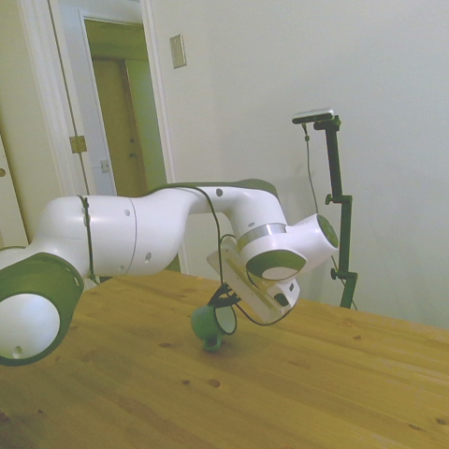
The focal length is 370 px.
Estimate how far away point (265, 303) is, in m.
0.757
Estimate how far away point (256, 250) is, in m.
0.585
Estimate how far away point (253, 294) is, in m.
0.761
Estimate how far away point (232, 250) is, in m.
0.741
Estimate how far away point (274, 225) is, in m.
0.600
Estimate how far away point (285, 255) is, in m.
0.583
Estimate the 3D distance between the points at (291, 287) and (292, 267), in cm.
14.4
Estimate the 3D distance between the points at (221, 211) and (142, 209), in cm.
22.2
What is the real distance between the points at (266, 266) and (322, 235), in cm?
11.0
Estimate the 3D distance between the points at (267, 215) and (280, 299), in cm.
19.7
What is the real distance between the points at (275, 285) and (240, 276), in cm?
8.5
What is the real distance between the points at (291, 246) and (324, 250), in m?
0.065
